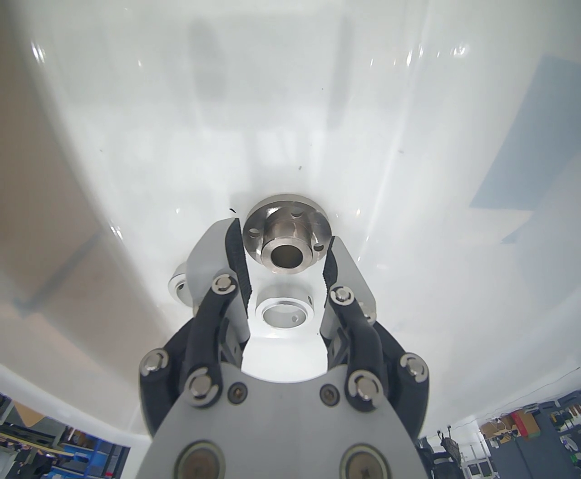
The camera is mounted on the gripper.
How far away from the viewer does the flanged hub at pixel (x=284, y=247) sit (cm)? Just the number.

12.6

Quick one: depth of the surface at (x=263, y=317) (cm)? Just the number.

18.8

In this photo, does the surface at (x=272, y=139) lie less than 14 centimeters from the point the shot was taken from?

yes

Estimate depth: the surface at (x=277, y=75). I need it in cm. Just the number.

9.4

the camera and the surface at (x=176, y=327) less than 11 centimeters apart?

no

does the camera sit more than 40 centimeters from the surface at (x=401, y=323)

no

